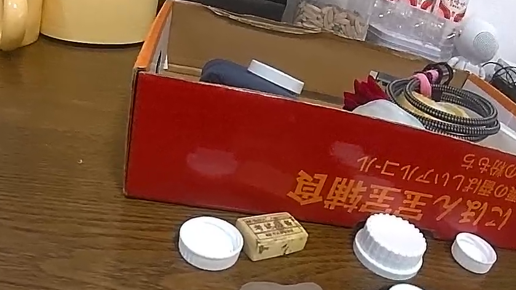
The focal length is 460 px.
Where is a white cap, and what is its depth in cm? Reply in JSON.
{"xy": [209, 242], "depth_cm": 21.3}
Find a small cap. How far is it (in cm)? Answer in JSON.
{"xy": [473, 253], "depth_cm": 25.5}
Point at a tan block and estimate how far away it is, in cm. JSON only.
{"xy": [272, 238], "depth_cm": 22.1}
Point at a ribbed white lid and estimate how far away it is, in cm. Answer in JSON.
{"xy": [388, 247], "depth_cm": 22.8}
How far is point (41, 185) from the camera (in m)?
0.24
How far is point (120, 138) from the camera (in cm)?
30.0
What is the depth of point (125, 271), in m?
0.20
